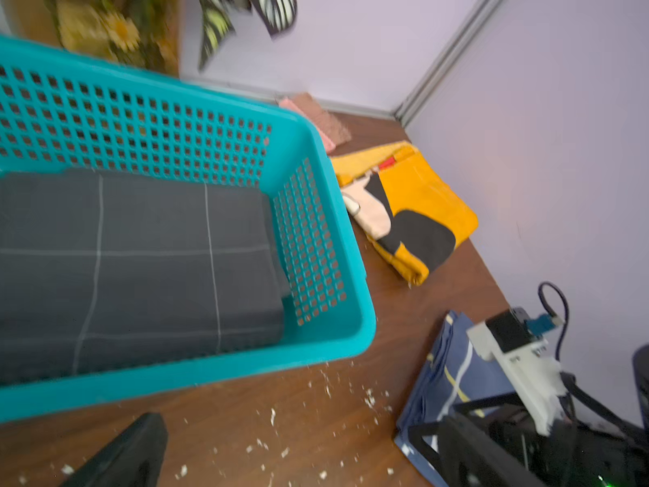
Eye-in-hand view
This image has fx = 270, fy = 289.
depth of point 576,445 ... 21 centimeters
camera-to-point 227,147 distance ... 30 centimeters
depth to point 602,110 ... 45 centimeters
